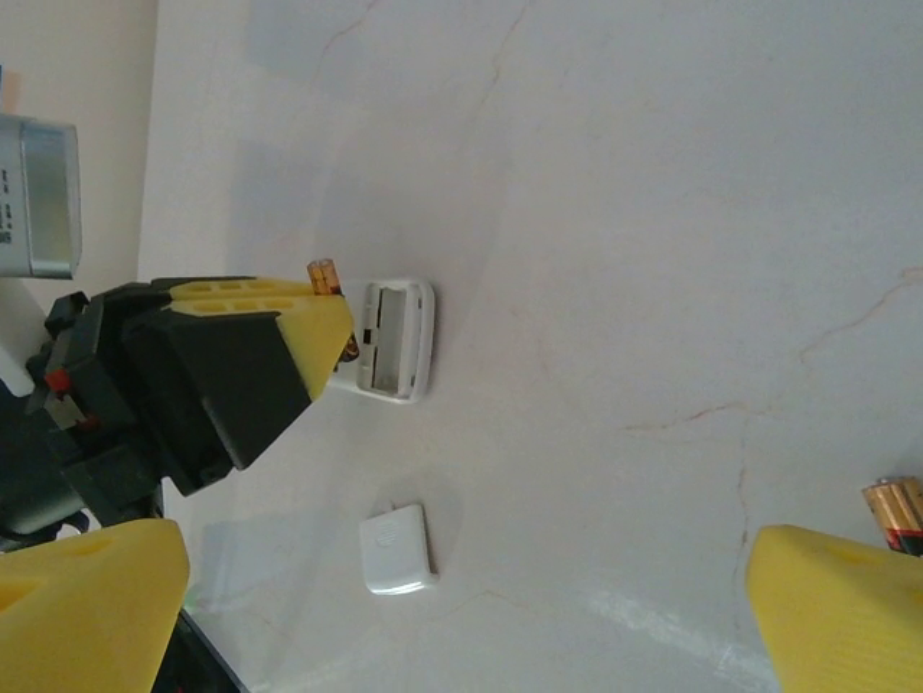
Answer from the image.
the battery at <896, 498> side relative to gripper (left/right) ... Right
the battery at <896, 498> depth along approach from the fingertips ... 0.025 metres
